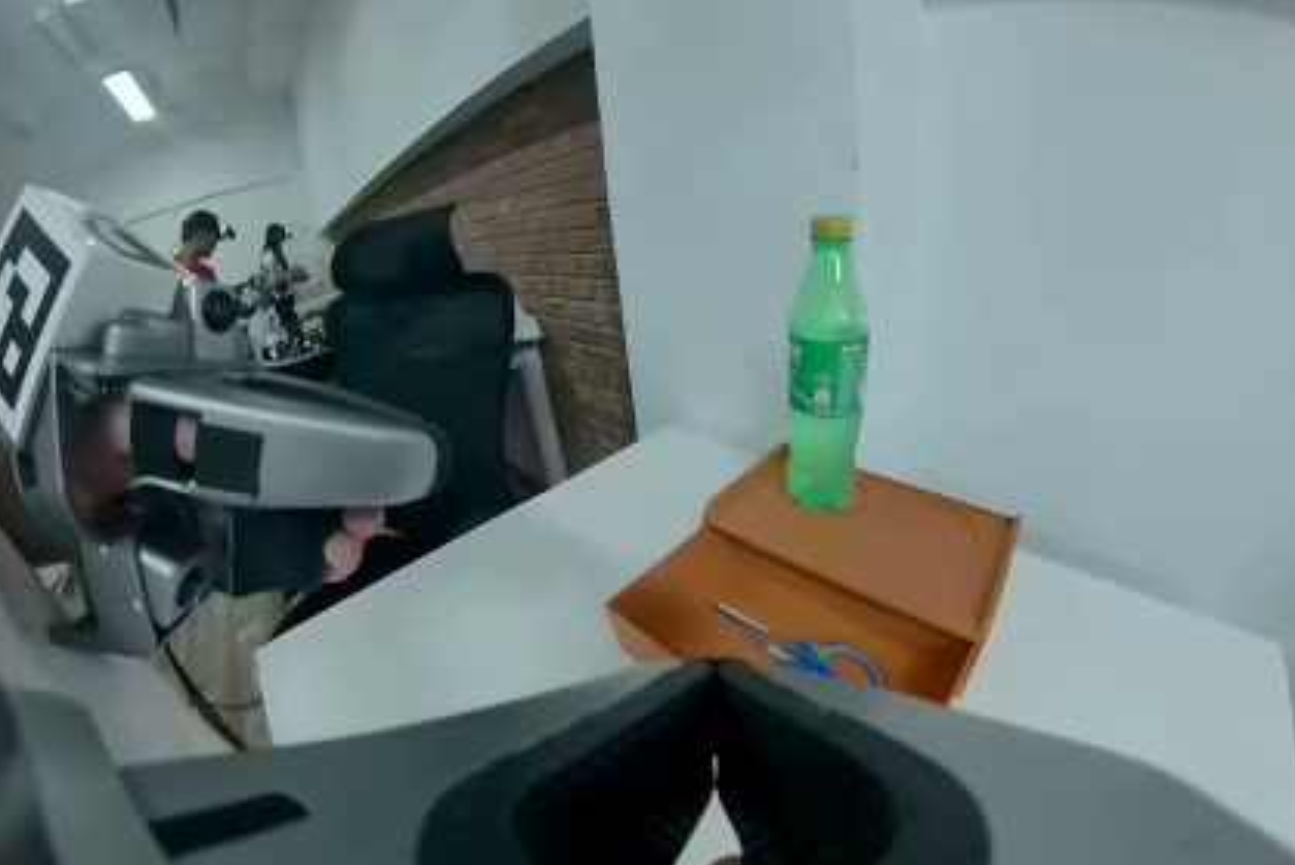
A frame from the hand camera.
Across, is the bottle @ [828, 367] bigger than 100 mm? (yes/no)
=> No
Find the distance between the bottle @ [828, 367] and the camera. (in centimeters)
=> 33
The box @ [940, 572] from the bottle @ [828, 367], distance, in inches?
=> 7
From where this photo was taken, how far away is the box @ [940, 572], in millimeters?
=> 325
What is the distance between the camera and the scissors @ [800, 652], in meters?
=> 0.33
